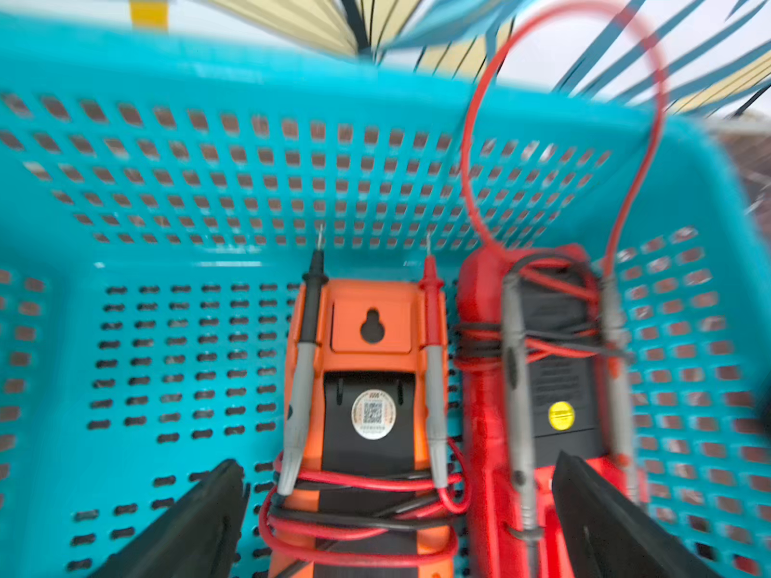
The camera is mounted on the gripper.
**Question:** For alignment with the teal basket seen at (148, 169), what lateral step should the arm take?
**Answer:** 4.0 inches to the left, approximately.

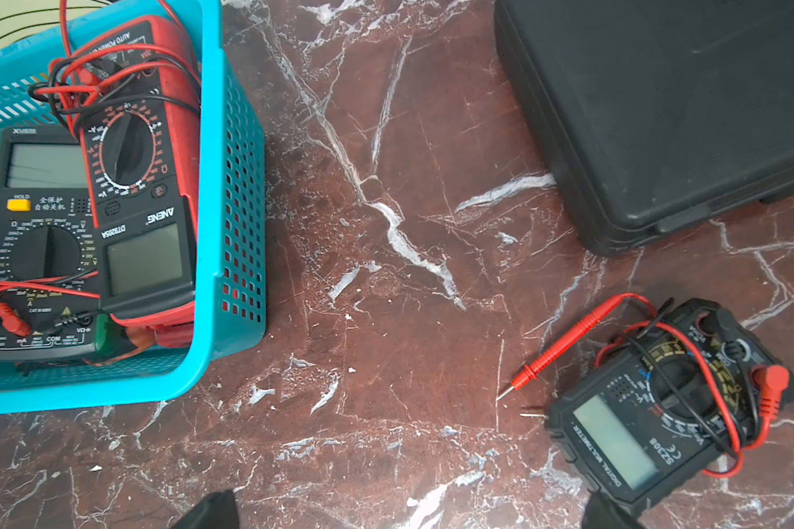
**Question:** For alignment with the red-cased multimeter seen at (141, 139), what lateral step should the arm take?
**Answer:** 7.0 inches to the left, approximately.

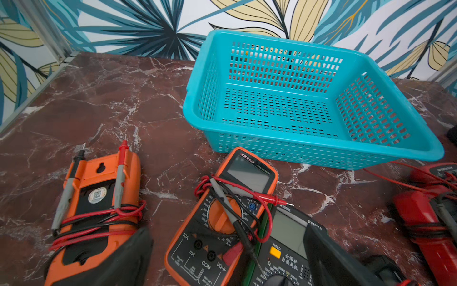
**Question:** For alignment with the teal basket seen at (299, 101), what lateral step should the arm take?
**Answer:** 7.0 inches to the right, approximately.

